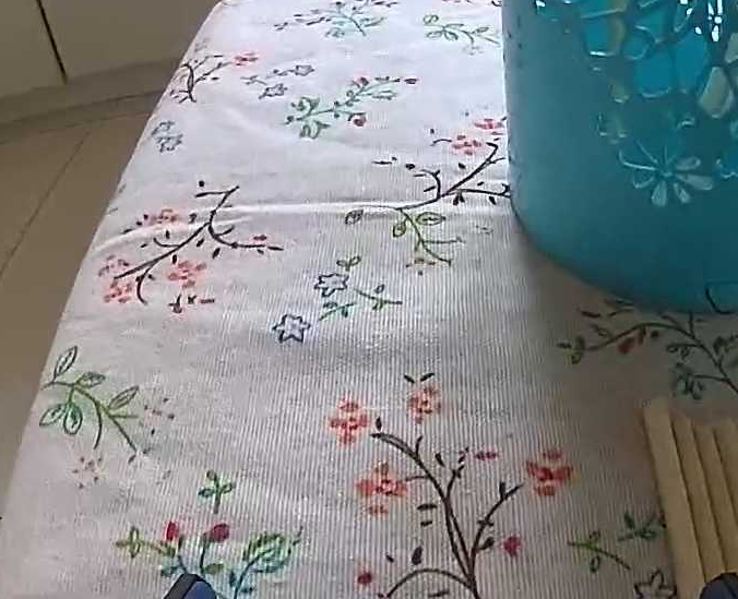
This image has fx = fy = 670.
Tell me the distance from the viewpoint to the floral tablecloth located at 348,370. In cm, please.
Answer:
16.2cm
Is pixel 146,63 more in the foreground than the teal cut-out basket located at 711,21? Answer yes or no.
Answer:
No
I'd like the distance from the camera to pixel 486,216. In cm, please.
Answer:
19.7cm
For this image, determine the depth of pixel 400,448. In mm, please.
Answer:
145mm
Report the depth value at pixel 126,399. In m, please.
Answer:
0.161m
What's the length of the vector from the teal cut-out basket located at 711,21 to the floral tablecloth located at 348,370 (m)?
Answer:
0.112m
